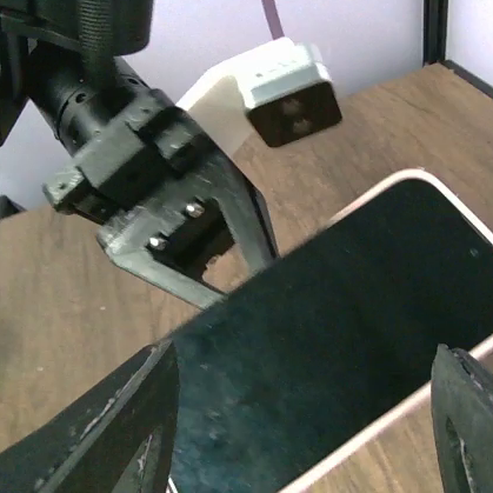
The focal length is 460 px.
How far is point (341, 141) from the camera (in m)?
0.639
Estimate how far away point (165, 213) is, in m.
0.195
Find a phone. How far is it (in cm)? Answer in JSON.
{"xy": [310, 358], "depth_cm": 16.6}
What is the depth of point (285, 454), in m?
0.155
